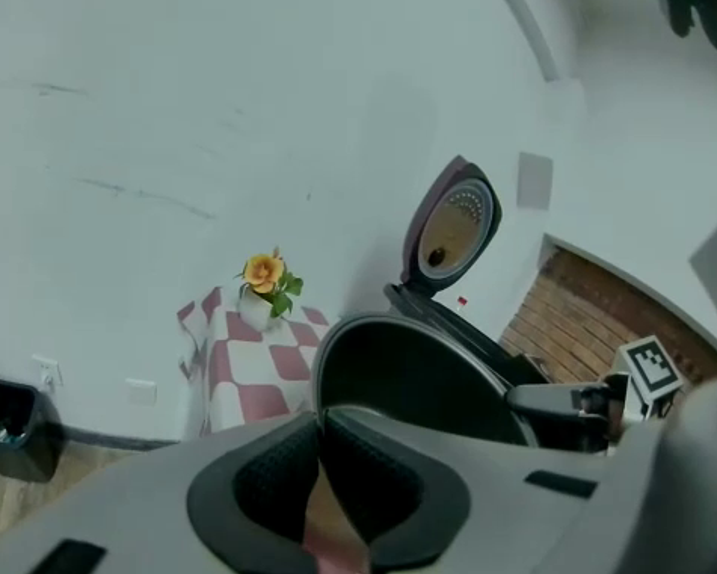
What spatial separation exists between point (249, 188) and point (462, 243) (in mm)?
482

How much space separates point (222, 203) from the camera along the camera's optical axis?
1.237 ft

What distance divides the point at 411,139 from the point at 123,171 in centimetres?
62.7

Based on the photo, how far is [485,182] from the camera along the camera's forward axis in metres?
0.436

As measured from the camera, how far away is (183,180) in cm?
31.9

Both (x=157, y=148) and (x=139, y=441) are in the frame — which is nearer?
(x=157, y=148)

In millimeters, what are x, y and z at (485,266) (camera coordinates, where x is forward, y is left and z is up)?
(983, -568, 95)

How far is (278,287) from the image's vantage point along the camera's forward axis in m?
0.346

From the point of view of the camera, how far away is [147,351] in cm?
38.8

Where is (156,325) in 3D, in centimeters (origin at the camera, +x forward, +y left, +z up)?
(38.5, 45.0, -8.1)

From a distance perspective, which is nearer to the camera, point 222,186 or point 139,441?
point 222,186

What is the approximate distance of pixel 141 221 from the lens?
0.983 feet

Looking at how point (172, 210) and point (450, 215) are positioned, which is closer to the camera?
point (172, 210)

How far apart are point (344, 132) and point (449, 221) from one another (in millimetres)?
287

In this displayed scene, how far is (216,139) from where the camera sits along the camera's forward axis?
322 mm

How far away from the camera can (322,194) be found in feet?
1.574

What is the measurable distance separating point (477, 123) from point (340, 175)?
52.2 centimetres

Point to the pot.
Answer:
(421, 376)
